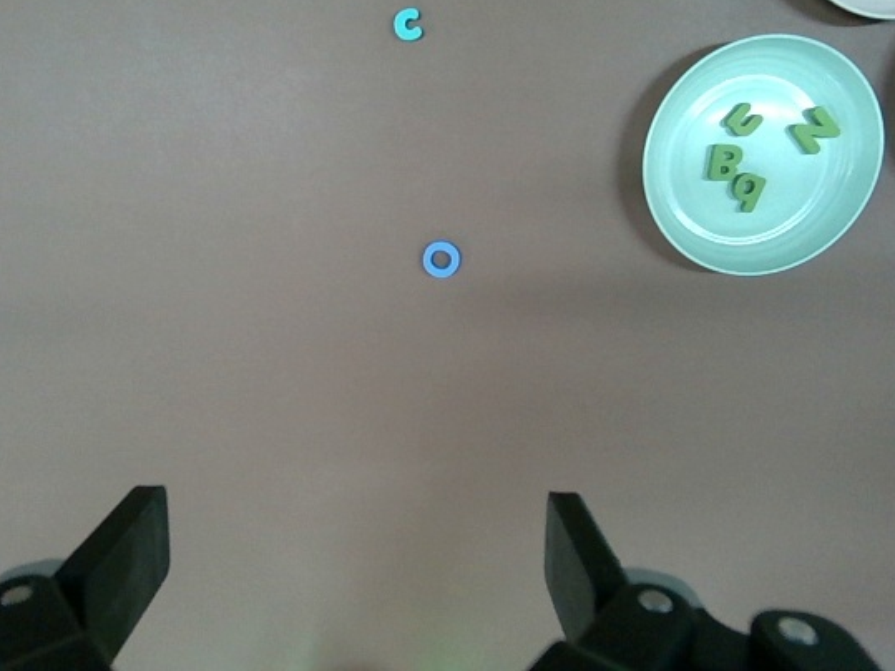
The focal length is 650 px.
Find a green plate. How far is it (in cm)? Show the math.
Position in the image: (764, 146)
Endpoints: (672, 244), (852, 64)
Apparent span = √((852 - 672)² + (244 - 64)²) = 255 px
Actual span ≈ 19.8 cm
Distance from the camera = focal length × actual span / apparent span = 650 × 19.8 / 255 = 50.5 cm
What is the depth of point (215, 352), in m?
0.612
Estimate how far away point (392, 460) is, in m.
0.634
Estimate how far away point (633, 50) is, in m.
0.541
